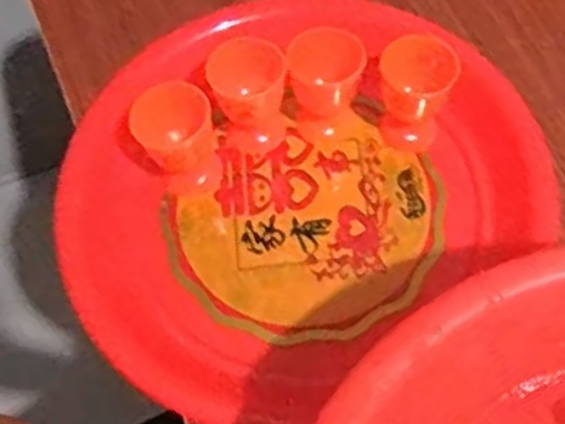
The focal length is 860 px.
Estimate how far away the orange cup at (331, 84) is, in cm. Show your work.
Endpoints: (322, 25), (321, 142)
Physical span ≈ 6.5 cm
Span in pixels = √((322 − 321)² + (142 − 25)²) = 117 px
Depth = focal length × physical span / span in pixels = 860 × 6.5 / 117 = 47.8 cm
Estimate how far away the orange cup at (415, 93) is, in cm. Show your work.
Endpoints: (420, 34), (420, 152)
Physical span ≈ 6.6 cm
Span in pixels = 152 − 34 = 118 px
Depth = focal length × physical span / span in pixels = 860 × 6.6 / 118 = 48.1 cm
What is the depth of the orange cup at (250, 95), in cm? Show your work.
Endpoints: (245, 36), (245, 152)
Physical span ≈ 6.5 cm
Span in pixels = 152 − 36 = 116 px
Depth = focal length × physical span / span in pixels = 860 × 6.5 / 116 = 48.2 cm
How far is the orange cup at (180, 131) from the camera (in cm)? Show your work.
Endpoints: (174, 80), (174, 194)
Physical span ≈ 6.1 cm
Span in pixels = 194 − 80 = 114 px
Depth = focal length × physical span / span in pixels = 860 × 6.1 / 114 = 46.0 cm
